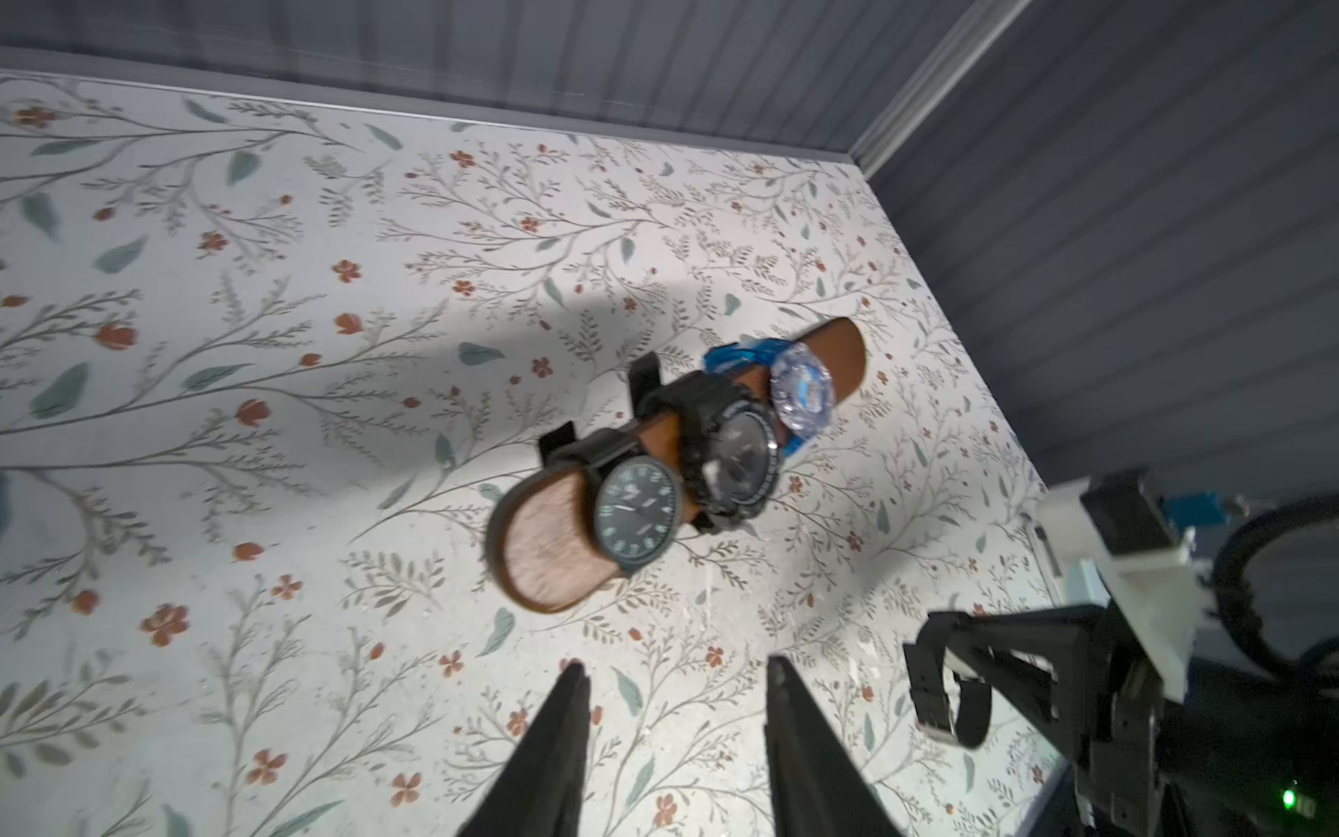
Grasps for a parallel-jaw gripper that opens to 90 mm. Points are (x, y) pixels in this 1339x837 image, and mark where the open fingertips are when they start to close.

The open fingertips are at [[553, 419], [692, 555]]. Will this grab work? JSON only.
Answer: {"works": true}

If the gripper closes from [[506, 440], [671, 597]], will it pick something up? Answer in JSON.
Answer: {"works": true}

